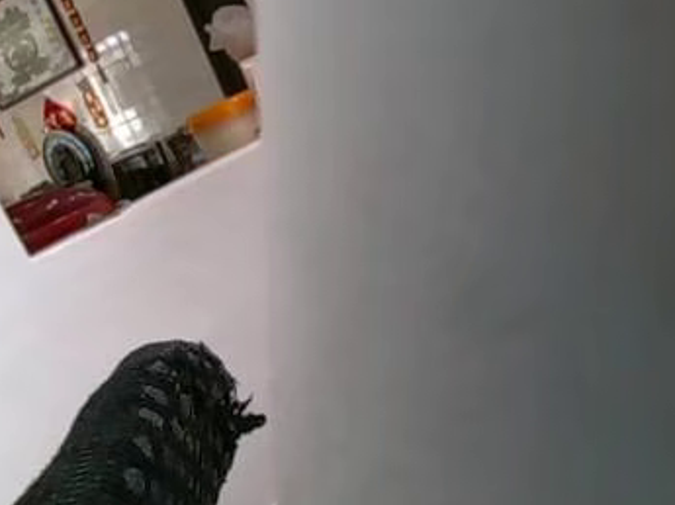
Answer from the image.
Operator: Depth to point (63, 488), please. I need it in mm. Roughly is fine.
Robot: It's roughly 68 millimetres from the lens.
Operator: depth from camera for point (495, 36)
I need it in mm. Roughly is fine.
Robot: I'd say 51 millimetres.
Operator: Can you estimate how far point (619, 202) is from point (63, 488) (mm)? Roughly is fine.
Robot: Estimated: 51 millimetres.
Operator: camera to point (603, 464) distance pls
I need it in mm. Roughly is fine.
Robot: Close to 54 millimetres.
